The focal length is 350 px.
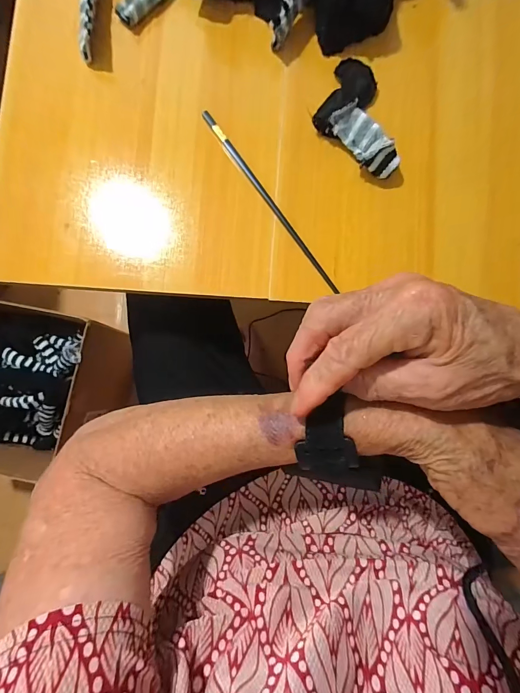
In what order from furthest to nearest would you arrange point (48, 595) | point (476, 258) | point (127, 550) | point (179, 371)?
point (179, 371), point (476, 258), point (127, 550), point (48, 595)

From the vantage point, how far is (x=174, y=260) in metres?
0.355

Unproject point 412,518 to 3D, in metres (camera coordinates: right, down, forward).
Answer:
(0.140, 0.158, 0.322)

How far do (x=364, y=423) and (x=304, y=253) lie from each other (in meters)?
0.209

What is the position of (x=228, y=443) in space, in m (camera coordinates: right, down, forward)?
(-0.019, 0.058, 0.211)

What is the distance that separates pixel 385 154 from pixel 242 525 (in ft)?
1.232

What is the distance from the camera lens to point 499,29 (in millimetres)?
370

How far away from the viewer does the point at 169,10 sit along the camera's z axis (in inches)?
14.98

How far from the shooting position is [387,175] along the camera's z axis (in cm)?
34.5

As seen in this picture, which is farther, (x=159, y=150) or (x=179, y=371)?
(x=179, y=371)

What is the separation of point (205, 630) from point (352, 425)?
151 mm

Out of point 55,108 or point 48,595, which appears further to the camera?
point 55,108

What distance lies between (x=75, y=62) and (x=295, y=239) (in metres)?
0.308

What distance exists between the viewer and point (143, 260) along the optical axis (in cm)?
35.3

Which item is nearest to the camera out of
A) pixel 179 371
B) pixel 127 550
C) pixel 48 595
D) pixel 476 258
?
pixel 48 595

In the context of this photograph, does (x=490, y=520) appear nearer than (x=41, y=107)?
Yes

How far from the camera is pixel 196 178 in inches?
14.34

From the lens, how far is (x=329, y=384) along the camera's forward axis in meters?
0.174

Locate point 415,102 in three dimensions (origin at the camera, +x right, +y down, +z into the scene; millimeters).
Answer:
(163, -254, 366)

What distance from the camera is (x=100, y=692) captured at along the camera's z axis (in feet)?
0.490

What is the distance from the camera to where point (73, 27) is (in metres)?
0.379

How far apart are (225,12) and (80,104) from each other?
0.185m

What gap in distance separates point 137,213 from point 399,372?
1.007 feet
